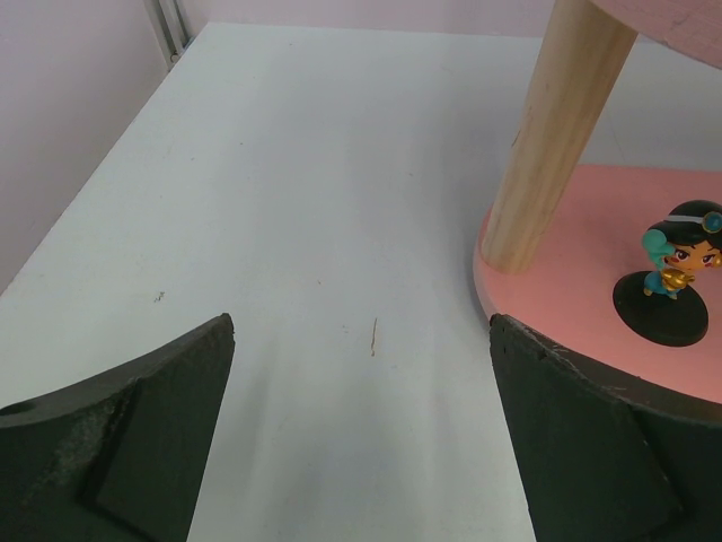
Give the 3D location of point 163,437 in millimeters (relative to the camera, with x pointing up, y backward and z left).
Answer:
(-37, -99, 46)

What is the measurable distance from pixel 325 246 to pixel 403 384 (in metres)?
0.111

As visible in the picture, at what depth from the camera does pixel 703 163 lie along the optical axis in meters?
0.349

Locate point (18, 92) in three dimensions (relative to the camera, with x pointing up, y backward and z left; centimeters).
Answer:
(13.6, -32.5, 25.8)

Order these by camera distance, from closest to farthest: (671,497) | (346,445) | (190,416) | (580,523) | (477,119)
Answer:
(671,497) → (580,523) → (190,416) → (346,445) → (477,119)

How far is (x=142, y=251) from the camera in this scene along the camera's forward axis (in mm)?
302

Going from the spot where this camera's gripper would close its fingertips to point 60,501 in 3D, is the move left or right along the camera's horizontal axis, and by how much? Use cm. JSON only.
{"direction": "left", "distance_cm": 4.5}

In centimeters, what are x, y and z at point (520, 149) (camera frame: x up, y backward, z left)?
(5.6, -19.6, -7.0)

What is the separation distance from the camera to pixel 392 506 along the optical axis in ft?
0.674

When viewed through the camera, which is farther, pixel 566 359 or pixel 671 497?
pixel 566 359

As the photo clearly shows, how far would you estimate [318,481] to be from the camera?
0.212m

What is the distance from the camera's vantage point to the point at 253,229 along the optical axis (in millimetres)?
313

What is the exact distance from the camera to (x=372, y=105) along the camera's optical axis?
0.405 m

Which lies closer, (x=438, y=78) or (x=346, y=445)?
(x=346, y=445)

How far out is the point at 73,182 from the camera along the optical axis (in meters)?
0.387

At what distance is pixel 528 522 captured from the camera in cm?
20.1

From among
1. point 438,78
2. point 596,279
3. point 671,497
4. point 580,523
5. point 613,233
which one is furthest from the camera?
point 438,78

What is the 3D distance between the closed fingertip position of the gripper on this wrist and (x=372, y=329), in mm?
115

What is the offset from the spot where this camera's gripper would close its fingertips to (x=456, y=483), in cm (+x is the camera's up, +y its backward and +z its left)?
(-8.3, -6.2, -4.6)

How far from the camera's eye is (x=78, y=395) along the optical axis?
0.083m

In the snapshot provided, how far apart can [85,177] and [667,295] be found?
0.460 meters

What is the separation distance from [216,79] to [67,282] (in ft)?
0.833

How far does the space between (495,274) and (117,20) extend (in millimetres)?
433

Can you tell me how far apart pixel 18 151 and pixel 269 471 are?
307mm

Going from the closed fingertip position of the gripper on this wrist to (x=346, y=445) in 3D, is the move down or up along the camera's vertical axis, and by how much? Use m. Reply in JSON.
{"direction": "down", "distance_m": 0.069}

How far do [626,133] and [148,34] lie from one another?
0.485 metres

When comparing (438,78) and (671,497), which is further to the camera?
(438,78)
